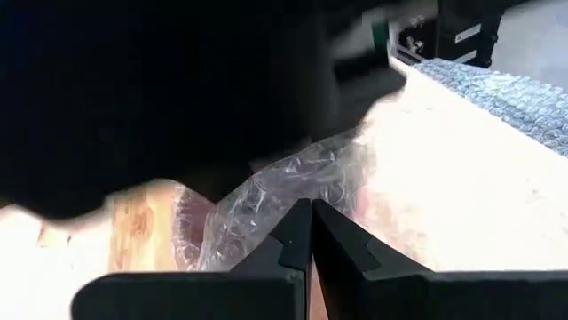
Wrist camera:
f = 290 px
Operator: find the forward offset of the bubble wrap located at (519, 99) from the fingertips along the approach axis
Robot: 17 cm
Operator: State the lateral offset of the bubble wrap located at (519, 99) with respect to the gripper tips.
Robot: 20 cm to the right
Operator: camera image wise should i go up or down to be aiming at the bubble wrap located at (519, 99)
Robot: Up
